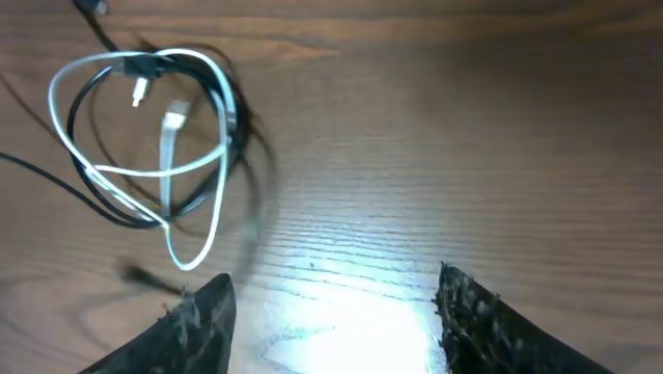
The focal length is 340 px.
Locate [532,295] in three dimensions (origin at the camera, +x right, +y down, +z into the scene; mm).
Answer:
(125, 68, 209)

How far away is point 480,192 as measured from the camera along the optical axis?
21.0 centimetres

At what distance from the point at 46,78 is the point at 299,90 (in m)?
0.236

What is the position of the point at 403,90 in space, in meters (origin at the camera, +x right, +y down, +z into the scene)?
(0.046, -0.061, 0.215)

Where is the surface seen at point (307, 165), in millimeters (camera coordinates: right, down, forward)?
(-17, -15, 237)

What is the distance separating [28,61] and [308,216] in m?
0.288

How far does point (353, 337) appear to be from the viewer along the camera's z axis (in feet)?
0.796

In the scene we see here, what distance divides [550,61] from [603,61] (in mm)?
26

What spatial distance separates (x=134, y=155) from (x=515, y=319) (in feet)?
0.958

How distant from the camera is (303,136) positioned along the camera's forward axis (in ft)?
0.773

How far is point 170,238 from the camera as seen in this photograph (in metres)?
0.274

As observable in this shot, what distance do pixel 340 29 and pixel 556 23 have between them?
0.414 feet

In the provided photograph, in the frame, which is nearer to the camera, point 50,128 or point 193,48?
point 193,48

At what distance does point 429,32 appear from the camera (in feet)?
0.681

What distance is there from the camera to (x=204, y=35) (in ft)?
0.808

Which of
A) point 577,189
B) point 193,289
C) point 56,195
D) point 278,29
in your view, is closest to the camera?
point 577,189

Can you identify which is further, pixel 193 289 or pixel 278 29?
pixel 193 289

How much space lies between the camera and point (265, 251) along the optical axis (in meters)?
0.253

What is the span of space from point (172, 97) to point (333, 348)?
227 millimetres

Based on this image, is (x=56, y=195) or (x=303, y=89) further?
(x=56, y=195)

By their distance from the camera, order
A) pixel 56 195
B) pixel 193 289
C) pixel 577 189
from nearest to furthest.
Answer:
pixel 577 189 → pixel 193 289 → pixel 56 195

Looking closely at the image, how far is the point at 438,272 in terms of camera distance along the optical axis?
0.223 meters

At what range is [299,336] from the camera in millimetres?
254
